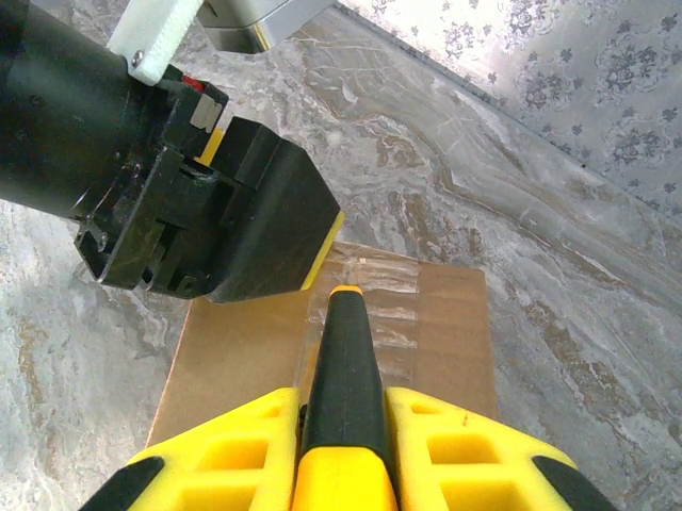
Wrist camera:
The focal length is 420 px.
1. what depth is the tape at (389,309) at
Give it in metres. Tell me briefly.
The tape at (389,309) is at a depth of 0.189 m.
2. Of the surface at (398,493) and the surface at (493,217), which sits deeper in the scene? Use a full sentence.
Given the surface at (398,493) and the surface at (493,217), the farther one from the lens is the surface at (493,217).
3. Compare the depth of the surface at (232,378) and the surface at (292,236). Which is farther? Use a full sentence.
Out of the surface at (232,378) and the surface at (292,236), the one further from the camera is the surface at (232,378).
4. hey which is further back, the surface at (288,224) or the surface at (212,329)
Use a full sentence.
Given the surface at (288,224) and the surface at (212,329), the farther one from the lens is the surface at (212,329).
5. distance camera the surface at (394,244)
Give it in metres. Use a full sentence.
The distance between the lens and the surface at (394,244) is 0.395 m.
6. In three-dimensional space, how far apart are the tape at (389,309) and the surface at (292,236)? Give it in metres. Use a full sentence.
As the crow flies, the tape at (389,309) to the surface at (292,236) is 0.065 m.
